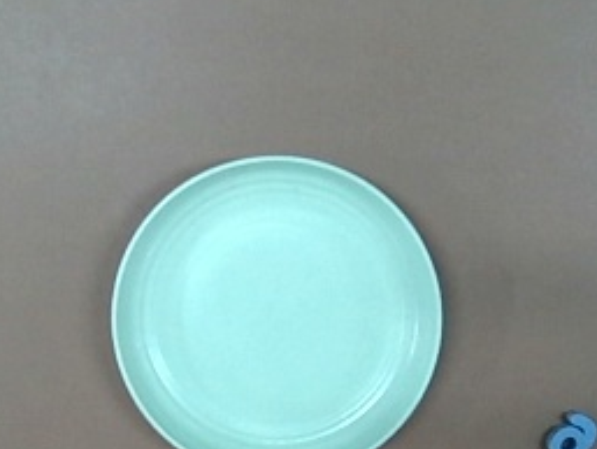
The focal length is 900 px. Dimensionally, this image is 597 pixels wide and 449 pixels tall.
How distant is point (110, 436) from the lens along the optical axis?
0.569 metres

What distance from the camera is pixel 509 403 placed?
0.574 meters

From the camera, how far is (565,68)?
55.9cm

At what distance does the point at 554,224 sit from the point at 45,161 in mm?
314

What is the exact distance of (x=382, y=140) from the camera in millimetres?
560

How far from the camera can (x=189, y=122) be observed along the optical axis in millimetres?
556

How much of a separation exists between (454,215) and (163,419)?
219 millimetres

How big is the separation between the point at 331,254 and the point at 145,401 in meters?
0.146

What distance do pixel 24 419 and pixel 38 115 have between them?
0.633 ft

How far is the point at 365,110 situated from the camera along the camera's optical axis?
55.8 centimetres

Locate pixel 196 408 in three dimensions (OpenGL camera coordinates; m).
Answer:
(-0.065, -0.116, -0.560)

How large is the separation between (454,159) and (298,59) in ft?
0.364

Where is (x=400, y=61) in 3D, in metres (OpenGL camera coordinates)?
(0.060, 0.094, -0.557)

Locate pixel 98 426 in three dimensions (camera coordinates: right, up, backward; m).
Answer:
(-0.130, -0.131, -0.569)

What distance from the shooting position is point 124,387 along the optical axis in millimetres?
567

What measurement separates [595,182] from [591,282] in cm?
6.1

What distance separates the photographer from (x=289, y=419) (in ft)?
1.851

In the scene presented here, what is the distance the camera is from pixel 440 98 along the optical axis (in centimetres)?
55.9
